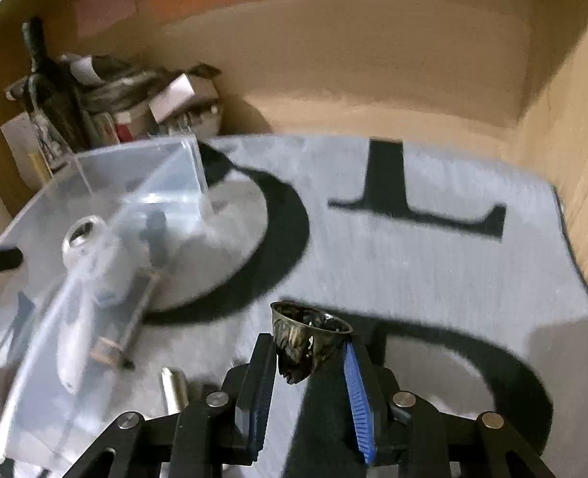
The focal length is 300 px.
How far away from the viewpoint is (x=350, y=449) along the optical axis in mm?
117

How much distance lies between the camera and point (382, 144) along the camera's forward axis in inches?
13.28

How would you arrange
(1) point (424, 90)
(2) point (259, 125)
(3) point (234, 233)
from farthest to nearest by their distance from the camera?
(2) point (259, 125) → (1) point (424, 90) → (3) point (234, 233)

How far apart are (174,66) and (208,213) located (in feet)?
0.959

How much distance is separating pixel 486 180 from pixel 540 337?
185 millimetres

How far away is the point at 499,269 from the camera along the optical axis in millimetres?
193

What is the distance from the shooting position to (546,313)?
0.155 meters

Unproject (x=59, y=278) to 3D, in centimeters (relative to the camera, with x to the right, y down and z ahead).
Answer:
(-23.5, 3.1, 22.6)

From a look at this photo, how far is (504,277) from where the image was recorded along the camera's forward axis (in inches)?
7.34

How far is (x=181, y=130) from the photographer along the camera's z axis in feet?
1.146

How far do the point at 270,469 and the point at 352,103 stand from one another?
1.345 feet

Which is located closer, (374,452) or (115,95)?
(374,452)

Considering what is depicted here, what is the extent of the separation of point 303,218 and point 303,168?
85mm

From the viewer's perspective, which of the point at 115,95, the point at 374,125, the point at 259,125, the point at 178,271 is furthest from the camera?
the point at 259,125

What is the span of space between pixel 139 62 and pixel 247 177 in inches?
12.54

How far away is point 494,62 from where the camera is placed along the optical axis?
27.0cm

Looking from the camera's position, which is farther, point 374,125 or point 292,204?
point 374,125

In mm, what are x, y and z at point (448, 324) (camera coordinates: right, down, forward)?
(99, 53, 165)

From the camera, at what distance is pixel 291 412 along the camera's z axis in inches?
5.37

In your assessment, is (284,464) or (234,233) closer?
(284,464)

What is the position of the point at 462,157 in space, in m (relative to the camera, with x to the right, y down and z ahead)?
(0.196, -0.102, 0.300)

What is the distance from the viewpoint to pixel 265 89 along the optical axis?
1.272 ft

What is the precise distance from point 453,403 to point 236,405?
0.407ft
